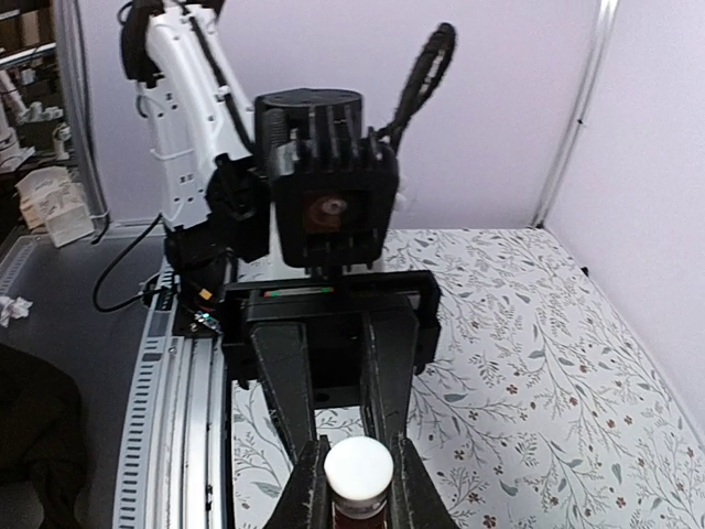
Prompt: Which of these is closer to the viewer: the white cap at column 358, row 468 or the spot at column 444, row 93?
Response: The white cap at column 358, row 468.

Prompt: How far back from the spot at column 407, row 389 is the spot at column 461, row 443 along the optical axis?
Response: About 288 mm.

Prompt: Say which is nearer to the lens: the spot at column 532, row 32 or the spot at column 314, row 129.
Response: The spot at column 314, row 129.

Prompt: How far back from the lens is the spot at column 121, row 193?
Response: About 649 mm.

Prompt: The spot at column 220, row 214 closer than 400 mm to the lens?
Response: Yes.

